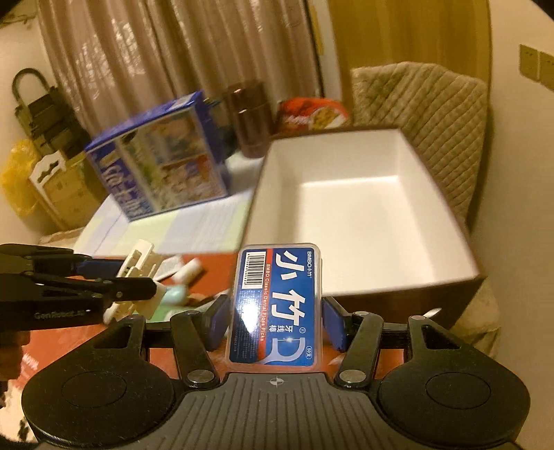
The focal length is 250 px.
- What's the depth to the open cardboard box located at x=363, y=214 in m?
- About 0.429 meters from the camera.
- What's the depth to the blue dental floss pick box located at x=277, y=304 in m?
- About 0.127 meters from the camera.
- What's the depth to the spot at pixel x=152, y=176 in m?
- About 0.495 meters from the camera.
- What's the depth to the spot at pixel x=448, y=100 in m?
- About 0.512 meters from the camera.
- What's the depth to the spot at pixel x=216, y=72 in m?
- About 1.311 meters from the camera.
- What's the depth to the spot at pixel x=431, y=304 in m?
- About 0.208 meters from the camera.
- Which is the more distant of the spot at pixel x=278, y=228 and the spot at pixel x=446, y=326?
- The more distant is the spot at pixel x=278, y=228.
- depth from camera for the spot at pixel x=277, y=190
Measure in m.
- I'd say 0.465 meters.
